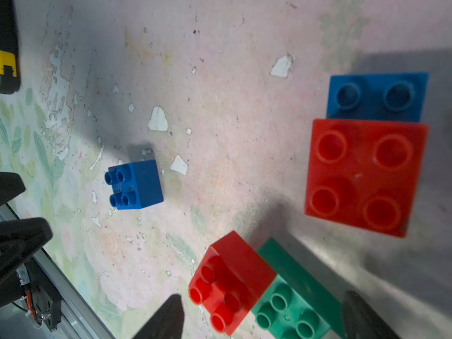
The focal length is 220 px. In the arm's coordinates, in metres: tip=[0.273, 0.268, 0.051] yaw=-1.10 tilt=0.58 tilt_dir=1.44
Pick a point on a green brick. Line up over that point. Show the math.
Green brick: pixel (283, 312)
Where the gripper would land: (267, 285)
Offset right in the picture ≈ 0.004 m
Offset up in the picture ≈ -0.019 m
Picture right, in the arm's axes = (cos(yaw), sin(yaw)) = (cos(-1.10), sin(-1.10)) = (0.454, -0.891)
Picture up, in the arm's axes = (-sin(yaw), cos(yaw)) = (0.891, 0.454)
Move = offset right · picture right + offset up · picture up = 0.004 · (0.454, -0.891) + (-0.019) · (0.891, 0.454) = (-0.015, -0.012) m
Target = tip + move = (0.273, 0.268) + (-0.015, -0.012) = (0.258, 0.256) m
Distance to move = √((-0.015)² + (-0.012)²) = 0.019 m
Lined up before the move (within 0.02 m)? 0.019 < 0.02, so yes
